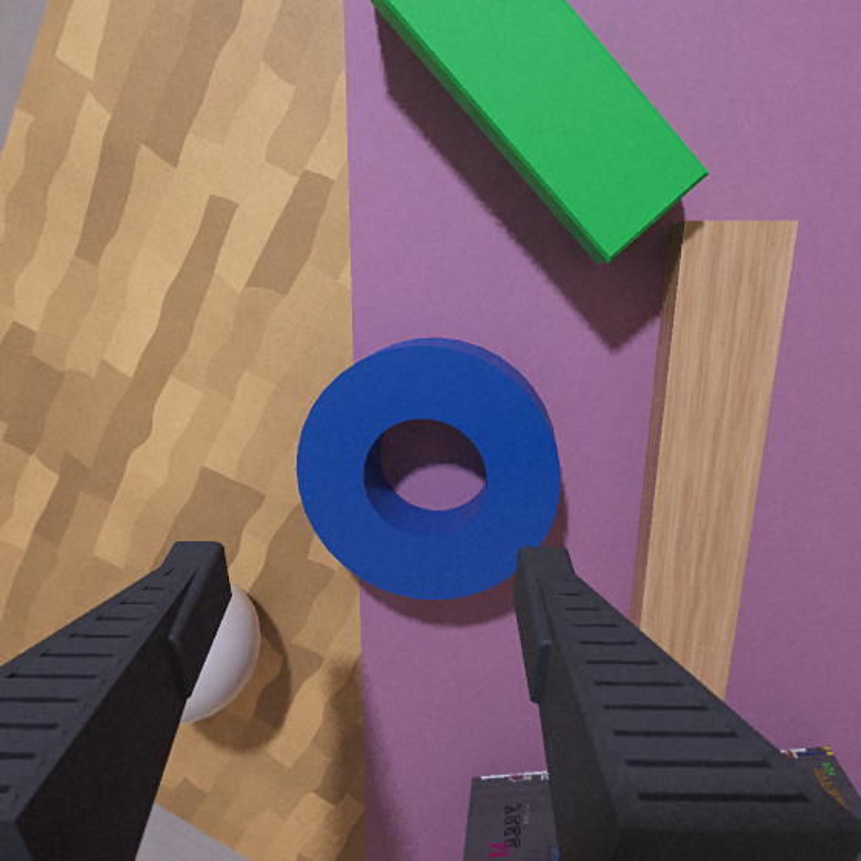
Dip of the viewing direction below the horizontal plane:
73 degrees
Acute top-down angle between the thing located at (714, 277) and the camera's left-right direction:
89 degrees
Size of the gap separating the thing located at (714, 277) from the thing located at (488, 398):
0.023 m
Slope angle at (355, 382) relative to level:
0 degrees
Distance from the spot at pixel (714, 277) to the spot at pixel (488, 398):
0.058 m
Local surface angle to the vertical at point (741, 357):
90 degrees
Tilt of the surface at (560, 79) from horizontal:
0 degrees
